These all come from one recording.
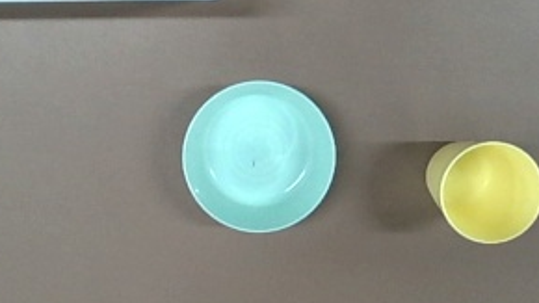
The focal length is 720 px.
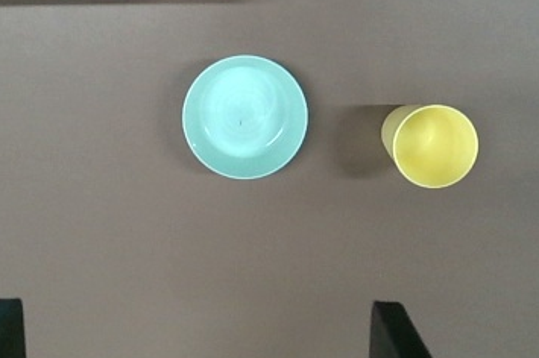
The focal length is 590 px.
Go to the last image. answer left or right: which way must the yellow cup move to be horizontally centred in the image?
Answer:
left
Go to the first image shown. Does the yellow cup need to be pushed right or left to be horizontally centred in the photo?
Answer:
left
